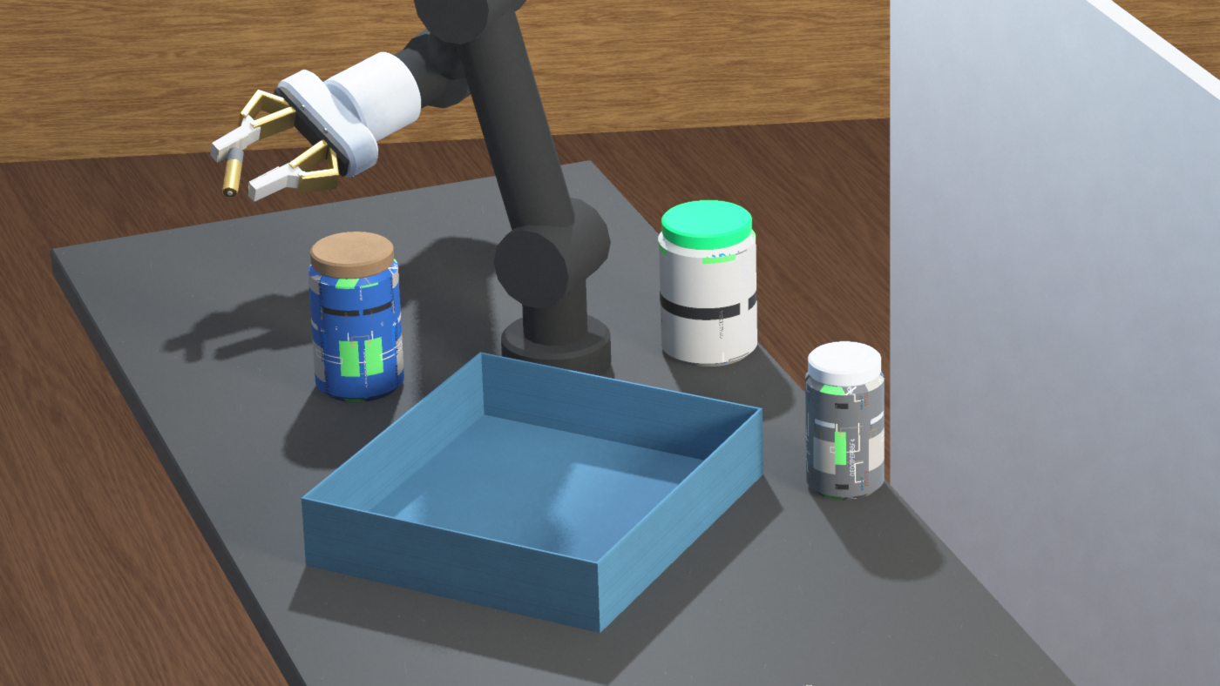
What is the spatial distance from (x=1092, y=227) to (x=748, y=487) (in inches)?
20.52

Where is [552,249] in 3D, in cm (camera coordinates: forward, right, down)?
(363.4, -5.1, -8.2)

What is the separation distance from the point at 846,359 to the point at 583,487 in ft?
0.83

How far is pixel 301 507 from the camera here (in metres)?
3.38

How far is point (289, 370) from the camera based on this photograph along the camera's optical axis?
3.75 metres

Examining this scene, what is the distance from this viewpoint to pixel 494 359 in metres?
3.61

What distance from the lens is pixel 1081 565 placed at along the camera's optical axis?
3999 mm

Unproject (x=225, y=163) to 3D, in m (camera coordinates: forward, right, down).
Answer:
(6.415, -0.598, -0.280)

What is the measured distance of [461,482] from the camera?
11.572 feet

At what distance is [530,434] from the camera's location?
3.61 m

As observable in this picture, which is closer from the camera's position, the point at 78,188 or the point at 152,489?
the point at 152,489

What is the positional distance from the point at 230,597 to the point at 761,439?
175.7cm

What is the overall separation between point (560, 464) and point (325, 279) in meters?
0.28

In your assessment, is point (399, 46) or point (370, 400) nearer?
point (370, 400)

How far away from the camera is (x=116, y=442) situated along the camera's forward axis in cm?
554.8

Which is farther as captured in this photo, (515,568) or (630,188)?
(630,188)

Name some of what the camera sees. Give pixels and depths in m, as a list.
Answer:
- jar [355,317]: 3.639 m
- bin [534,490]: 3.510 m

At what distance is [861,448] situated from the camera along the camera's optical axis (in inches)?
136.19
